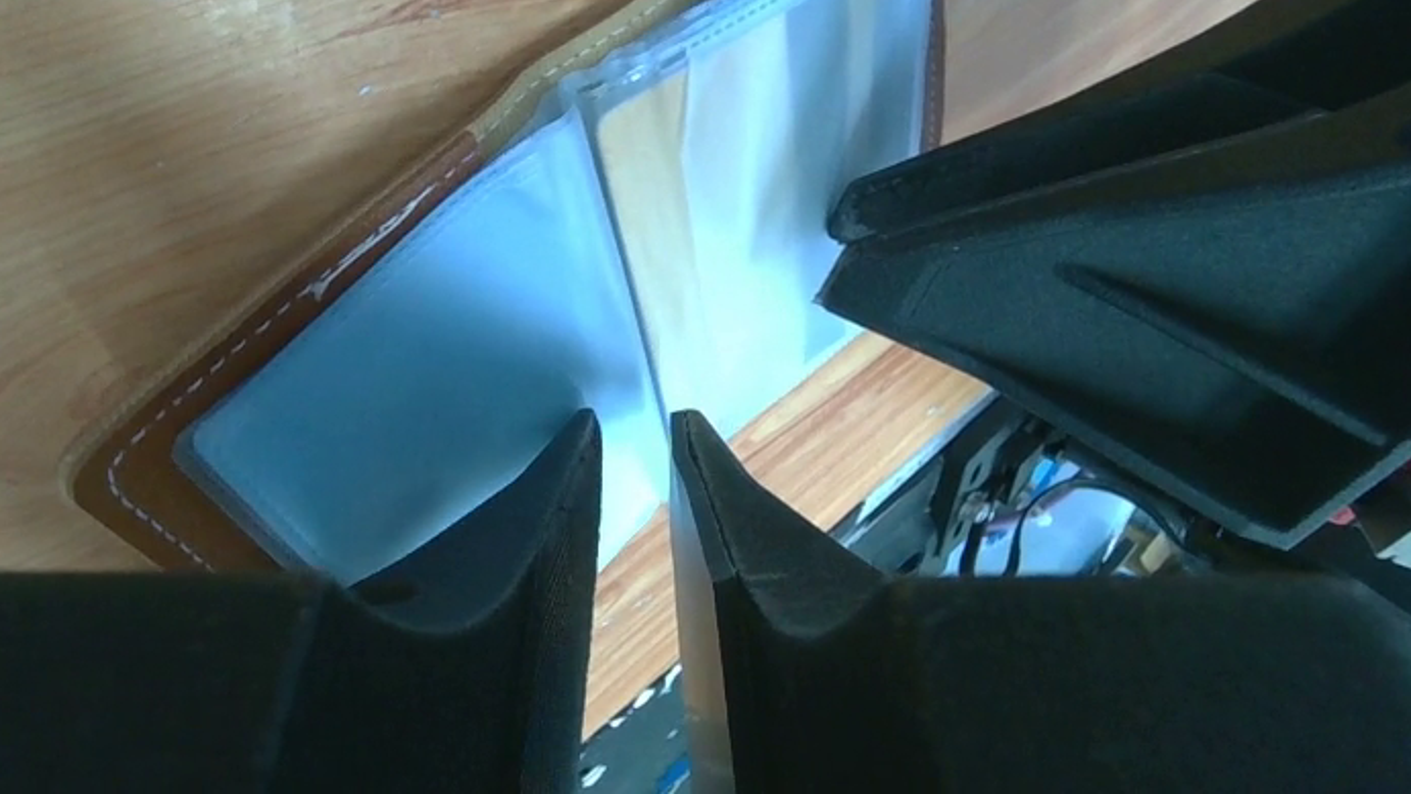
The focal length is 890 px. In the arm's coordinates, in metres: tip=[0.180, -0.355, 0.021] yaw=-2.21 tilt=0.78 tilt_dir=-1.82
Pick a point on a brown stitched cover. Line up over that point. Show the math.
Brown stitched cover: pixel (129, 486)
Spot straight below the gripper: (602, 401)
Gap right in the image ≈ -0.071 m
Gap up in the image ≈ 0.021 m (as if seen from straight overhead; perspective puts the point's pixel below the landing spot)
Image right, in the arm's axes = (cos(yaw), sin(yaw)) = (cos(-2.21), sin(-2.21)) = (-0.597, -0.803)
Image up, in the arm's axes = (-sin(yaw), cos(yaw)) = (0.803, -0.597)
Move = gap right × image right + gap up × image up = -0.071 × (-0.597, -0.803) + 0.021 × (0.803, -0.597) = (0.059, 0.044) m
Goal = tip + move = (0.180, -0.355) + (0.059, 0.044) = (0.239, -0.311) m
Distance to move = √(0.059² + 0.044²) = 0.074 m
Lined up already (within 0.02 m)? 0.074 ≥ 0.02, so no
